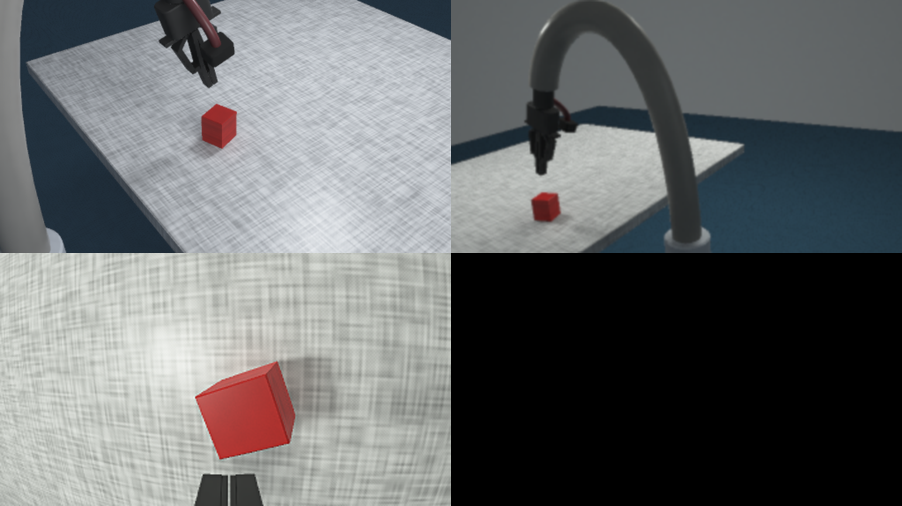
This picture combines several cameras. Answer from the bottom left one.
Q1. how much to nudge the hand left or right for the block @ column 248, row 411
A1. Right by 11 millimeters.

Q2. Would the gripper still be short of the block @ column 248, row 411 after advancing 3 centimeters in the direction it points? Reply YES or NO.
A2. YES.

